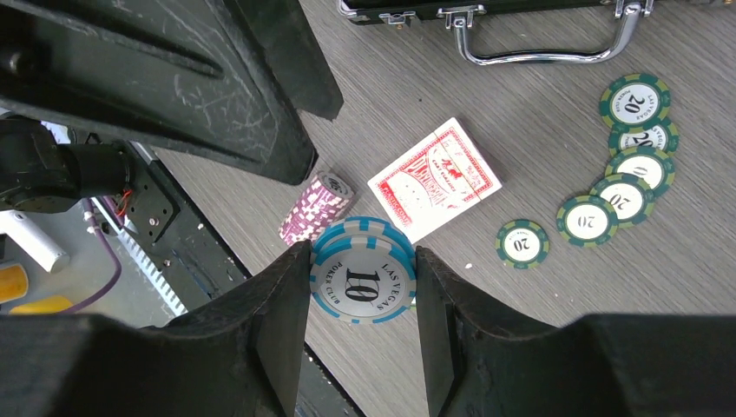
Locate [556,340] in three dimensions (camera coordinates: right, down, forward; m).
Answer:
(0.021, 0.015, 0.042)

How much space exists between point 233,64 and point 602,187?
0.264 meters

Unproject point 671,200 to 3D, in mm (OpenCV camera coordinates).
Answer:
(208, -7, 256)

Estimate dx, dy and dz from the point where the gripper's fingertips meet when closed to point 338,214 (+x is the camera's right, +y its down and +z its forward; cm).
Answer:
(-2.5, -1.3, 18.3)

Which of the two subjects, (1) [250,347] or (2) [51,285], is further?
(2) [51,285]

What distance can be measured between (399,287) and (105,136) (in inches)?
18.99

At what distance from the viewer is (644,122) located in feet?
0.819

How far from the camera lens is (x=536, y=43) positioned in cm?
27.3

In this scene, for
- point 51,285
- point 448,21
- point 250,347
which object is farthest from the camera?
point 51,285

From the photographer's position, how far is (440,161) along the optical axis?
0.972 feet

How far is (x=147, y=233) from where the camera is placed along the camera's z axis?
45.9cm

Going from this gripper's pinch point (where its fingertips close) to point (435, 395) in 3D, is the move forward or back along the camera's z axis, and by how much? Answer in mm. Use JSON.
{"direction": "back", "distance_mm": 50}

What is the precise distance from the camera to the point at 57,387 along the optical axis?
1.23 inches

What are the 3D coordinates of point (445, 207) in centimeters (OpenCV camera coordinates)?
(6.0, -0.2, 30.1)

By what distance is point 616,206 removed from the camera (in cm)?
26.5

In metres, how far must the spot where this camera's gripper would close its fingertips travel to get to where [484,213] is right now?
0.185

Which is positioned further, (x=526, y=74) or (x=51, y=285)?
(x=51, y=285)

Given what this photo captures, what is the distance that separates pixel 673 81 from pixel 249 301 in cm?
29.9

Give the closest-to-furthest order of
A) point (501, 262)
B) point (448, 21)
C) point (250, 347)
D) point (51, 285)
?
point (250, 347), point (448, 21), point (501, 262), point (51, 285)

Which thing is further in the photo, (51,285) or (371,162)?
(51,285)

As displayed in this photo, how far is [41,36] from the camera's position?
92mm

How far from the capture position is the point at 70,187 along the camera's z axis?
0.376 metres

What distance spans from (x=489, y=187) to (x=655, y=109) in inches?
4.60

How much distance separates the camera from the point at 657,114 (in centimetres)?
24.6

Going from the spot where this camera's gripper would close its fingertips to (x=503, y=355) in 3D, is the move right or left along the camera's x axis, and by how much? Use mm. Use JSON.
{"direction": "right", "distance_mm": 21}

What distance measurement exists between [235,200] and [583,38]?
349mm

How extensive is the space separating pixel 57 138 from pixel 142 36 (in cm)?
53.7
